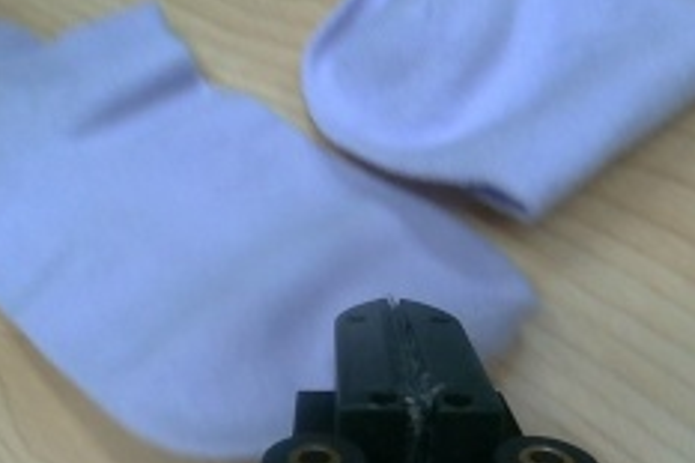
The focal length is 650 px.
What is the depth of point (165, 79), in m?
0.173
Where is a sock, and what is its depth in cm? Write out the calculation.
Pixel: (171, 240)
Edges: (81, 383), (272, 115)
Apparent size = √((272 − 81)² + (383 − 115)²) = 329 px
Real size ≈ 8.1 cm
Distance from the camera = focal length × real size / apparent size = 650 × 8.1 / 329 = 16.0 cm
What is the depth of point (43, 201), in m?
0.165
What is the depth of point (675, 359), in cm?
13.4
